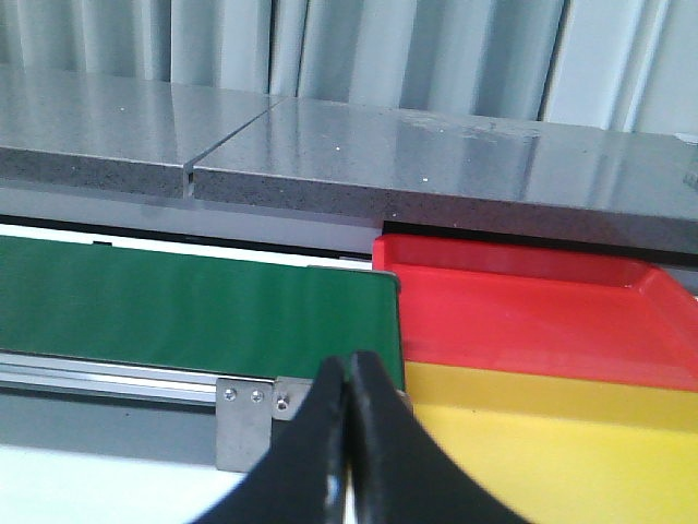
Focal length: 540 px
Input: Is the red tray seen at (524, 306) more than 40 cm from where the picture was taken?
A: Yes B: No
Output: A
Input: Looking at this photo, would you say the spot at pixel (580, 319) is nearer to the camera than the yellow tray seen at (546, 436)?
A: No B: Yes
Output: A
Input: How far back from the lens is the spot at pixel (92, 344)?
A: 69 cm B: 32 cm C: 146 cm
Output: B
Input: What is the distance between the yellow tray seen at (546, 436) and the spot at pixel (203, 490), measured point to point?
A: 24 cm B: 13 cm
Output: A
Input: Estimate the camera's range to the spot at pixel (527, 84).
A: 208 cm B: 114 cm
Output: B
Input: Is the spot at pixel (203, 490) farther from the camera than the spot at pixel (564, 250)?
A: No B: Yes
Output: A
